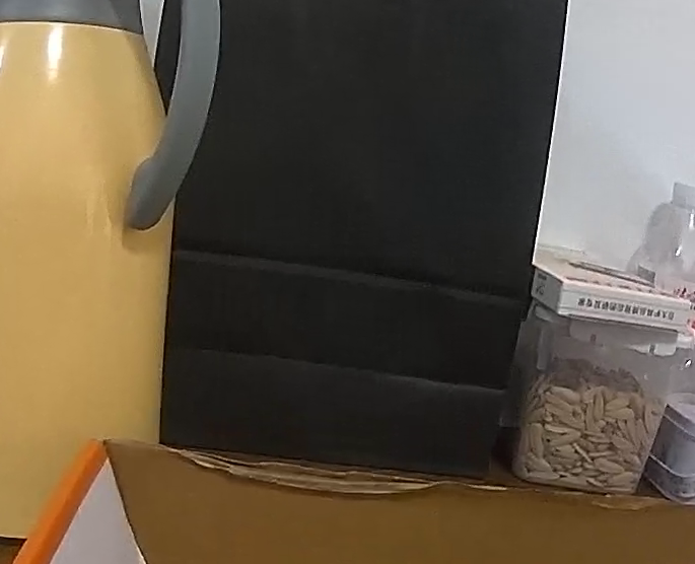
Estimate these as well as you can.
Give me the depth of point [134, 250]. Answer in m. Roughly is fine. 0.34 m
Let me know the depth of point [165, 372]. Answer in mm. 480 mm
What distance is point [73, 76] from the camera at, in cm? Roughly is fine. 32 cm
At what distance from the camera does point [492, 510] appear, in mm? 324 mm
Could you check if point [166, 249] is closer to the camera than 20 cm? nope
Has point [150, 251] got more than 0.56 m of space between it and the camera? nope
